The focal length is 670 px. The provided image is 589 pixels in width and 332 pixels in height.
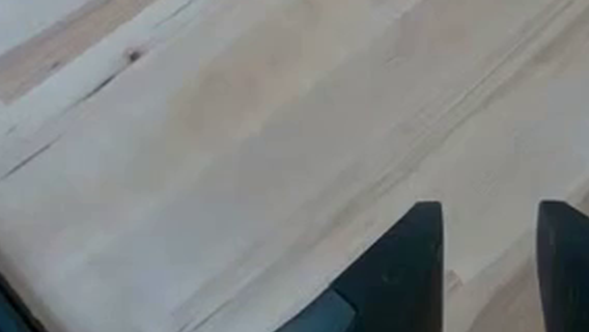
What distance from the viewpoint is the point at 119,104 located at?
1.230 ft

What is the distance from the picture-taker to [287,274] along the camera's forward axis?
36.0 centimetres

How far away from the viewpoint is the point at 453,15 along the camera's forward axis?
1.194 feet

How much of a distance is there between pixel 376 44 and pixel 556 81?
4.08 inches

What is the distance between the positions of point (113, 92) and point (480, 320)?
227mm

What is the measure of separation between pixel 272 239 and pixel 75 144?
11.2 cm

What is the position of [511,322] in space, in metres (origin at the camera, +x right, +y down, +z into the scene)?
(0.115, 0.084, 0.348)

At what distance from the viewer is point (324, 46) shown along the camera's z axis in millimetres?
368

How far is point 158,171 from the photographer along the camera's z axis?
1.214 ft

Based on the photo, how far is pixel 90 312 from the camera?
36.7cm

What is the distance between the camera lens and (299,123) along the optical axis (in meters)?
0.366

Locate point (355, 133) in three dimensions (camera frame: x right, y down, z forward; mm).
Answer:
(34, -17, 363)

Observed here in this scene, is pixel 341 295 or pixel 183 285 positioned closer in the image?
pixel 341 295

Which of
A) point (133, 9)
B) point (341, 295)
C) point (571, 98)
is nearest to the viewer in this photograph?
point (341, 295)

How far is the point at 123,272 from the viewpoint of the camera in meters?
0.367

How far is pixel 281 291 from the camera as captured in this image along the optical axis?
359 mm

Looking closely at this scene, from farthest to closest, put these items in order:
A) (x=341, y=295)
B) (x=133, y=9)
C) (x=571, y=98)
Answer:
(x=133, y=9) > (x=571, y=98) > (x=341, y=295)

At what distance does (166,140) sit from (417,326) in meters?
0.315

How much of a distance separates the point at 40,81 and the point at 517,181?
257 millimetres

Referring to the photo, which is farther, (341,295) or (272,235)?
(272,235)

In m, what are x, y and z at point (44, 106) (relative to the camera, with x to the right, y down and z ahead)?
(-0.126, -0.032, 0.378)

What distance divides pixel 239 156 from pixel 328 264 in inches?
2.89

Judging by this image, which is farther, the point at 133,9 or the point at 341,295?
the point at 133,9
